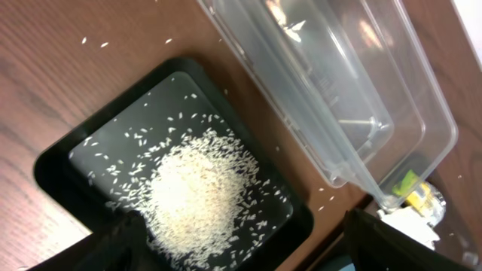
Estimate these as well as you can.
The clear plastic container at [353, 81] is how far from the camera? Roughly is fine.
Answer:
347 millimeters.
